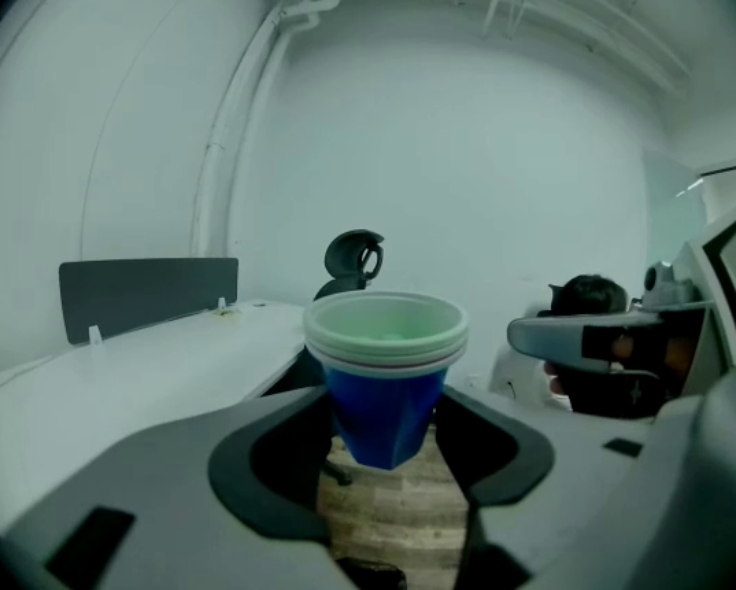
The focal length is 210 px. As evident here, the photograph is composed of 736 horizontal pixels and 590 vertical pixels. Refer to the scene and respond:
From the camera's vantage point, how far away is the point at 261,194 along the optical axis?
1124mm

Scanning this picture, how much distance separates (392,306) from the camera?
4.61 inches

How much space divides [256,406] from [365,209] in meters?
1.147

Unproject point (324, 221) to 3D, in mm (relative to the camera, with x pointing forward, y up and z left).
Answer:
(1133, 415, 253)

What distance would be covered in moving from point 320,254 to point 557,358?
117.2 centimetres

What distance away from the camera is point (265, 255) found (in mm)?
1199

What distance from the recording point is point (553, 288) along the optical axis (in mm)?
867

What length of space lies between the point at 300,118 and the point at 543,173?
1555 millimetres

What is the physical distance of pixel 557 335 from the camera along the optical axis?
99mm

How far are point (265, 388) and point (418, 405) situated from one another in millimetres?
501

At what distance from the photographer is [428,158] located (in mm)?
1005

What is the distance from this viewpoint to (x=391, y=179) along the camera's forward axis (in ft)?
3.457

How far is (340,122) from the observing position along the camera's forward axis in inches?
40.35

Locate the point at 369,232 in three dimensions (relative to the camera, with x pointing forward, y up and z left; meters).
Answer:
(0.605, 0.187, -0.003)

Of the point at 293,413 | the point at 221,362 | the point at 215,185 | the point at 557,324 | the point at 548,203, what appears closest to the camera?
the point at 293,413

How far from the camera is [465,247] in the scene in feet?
3.478

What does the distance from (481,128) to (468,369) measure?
149.5 cm

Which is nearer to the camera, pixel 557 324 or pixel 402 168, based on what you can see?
pixel 557 324

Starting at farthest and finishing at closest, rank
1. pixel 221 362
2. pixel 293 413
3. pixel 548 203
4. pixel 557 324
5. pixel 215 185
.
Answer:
pixel 548 203 > pixel 215 185 > pixel 221 362 > pixel 557 324 > pixel 293 413

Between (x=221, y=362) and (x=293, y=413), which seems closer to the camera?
(x=293, y=413)

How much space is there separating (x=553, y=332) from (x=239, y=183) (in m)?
1.344

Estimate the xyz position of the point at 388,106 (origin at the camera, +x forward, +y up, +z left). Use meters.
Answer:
(0.975, 1.134, -0.102)
